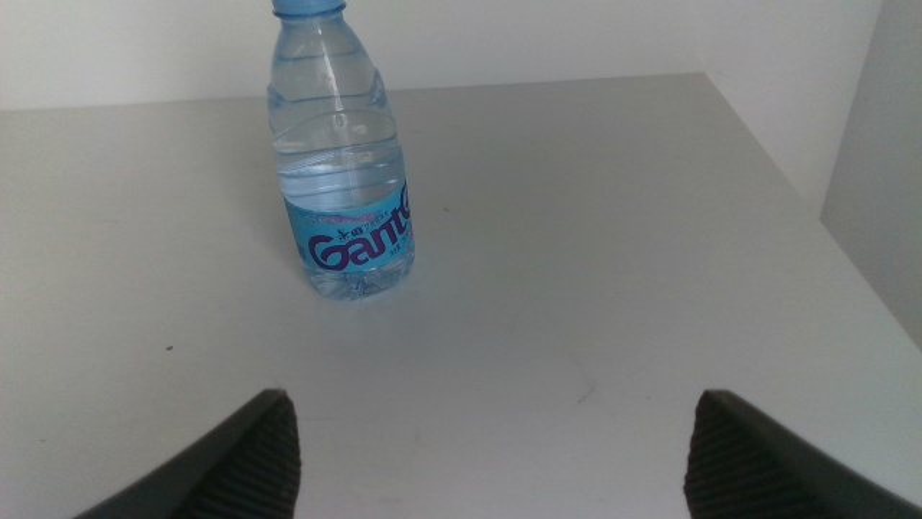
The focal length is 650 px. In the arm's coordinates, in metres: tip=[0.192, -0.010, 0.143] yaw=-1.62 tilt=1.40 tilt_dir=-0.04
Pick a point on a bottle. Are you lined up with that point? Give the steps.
Bottle: at (332, 120)
Spot straight below the gripper: below the image
Error right in the image ≈ -0.069 m
Error up in the image ≈ 0.218 m
Image right, in the arm's axes = (cos(yaw), sin(yaw)) = (cos(-1.62), sin(-1.62)) = (-0.049, -0.999)
Image up, in the arm's axes = (-sin(yaw), cos(yaw)) = (0.999, -0.049)
Move = error right * image right + error up * image up = -0.069 * (-0.049, -0.999) + 0.218 * (0.999, -0.049) = (0.221, 0.058) m
New position = tip + move = (0.192, -0.010) + (0.221, 0.058) = (0.413, 0.048) m
Distance to move = sqrt(0.221^2 + 0.058^2) = 0.228 m
Lined up (within 0.02 m)? 0.228 >= 0.02, so no
